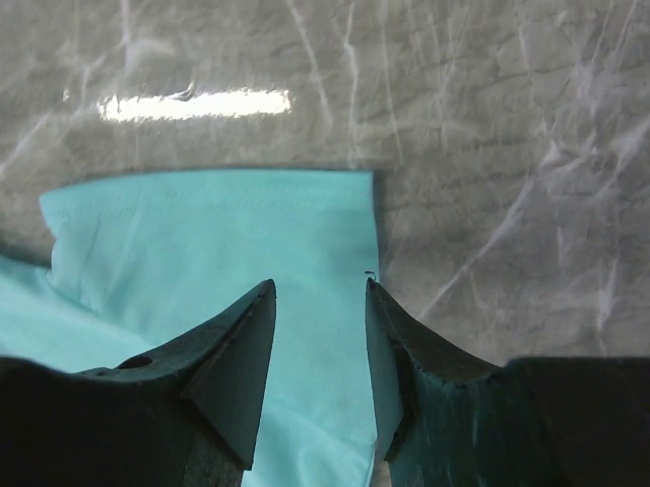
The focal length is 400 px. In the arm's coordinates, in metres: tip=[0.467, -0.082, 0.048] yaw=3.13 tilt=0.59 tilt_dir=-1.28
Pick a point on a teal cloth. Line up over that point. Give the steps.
Teal cloth: at (156, 251)
Where the gripper would land: (336, 260)
Error right in the picture ~ -0.090 m
Error up in the picture ~ -0.001 m
Picture right, in the arm's axes = (cos(yaw), sin(yaw)) = (cos(3.13), sin(3.13)) = (-1.000, 0.012)
Picture up, in the arm's axes = (-sin(yaw), cos(yaw)) = (-0.012, -1.000)
Move = error right * picture right + error up * picture up = -0.090 * (-1.000, 0.012) + (-0.001) * (-0.012, -1.000) = (0.090, 0.000) m
New position = tip + move = (0.467, -0.082) + (0.090, 0.000) = (0.557, -0.082) m
Length of the move = sqrt(0.090**2 + 0.000**2) = 0.090 m
Already lined up (within 0.02 m)? 0.090 >= 0.02, so no
